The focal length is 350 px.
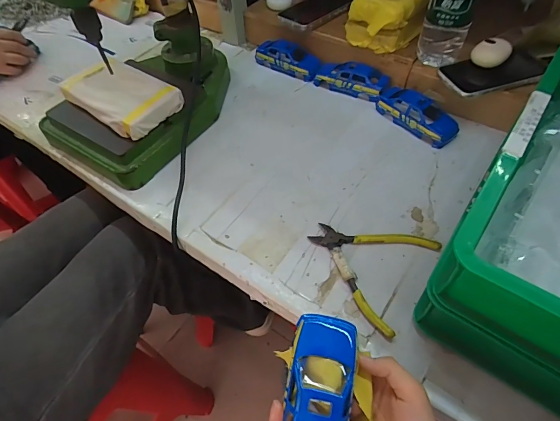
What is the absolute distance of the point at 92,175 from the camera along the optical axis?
1.722 feet

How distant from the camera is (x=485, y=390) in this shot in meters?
0.335

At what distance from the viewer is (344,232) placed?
1.433 ft

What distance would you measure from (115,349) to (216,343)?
0.551m

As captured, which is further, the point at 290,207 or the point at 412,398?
the point at 290,207

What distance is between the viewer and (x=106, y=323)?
52.8 centimetres

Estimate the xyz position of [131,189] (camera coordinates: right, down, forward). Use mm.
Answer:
(-212, -30, 503)

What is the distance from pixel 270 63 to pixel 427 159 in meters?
0.339

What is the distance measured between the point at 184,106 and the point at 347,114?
258 mm

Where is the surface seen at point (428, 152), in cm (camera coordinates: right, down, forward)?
(21.9, -8.6, 51.8)

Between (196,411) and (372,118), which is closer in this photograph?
(372,118)

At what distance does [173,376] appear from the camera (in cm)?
84.5

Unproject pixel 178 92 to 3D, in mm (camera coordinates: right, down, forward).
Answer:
(-148, -172, 512)

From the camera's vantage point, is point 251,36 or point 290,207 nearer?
point 290,207

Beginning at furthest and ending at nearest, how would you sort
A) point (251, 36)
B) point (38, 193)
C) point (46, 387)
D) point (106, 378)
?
point (38, 193), point (251, 36), point (106, 378), point (46, 387)

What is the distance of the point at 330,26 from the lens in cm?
63.5

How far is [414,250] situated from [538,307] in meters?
0.186

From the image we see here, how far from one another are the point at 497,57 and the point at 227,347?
3.204ft

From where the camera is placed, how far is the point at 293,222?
0.454 metres

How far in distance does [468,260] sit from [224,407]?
0.955 metres

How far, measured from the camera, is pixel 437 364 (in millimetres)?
347

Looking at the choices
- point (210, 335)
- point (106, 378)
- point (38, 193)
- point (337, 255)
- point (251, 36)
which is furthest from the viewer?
point (38, 193)

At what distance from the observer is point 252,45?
2.359ft
